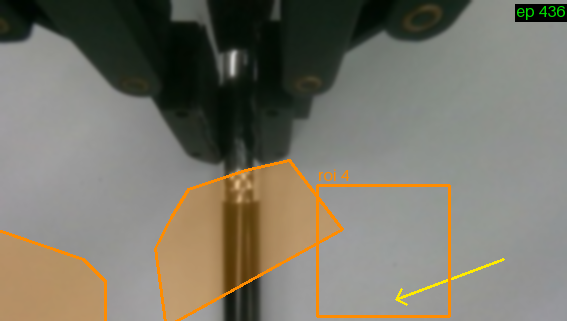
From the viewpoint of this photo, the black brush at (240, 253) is 3 inches away.
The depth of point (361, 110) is 4 inches.
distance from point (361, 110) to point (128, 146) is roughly 3 inches
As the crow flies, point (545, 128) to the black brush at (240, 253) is 4 inches.
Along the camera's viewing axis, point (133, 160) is 5 inches out.
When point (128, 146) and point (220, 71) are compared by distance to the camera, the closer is point (220, 71).
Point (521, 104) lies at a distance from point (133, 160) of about 5 inches.
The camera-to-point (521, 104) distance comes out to 4 inches.
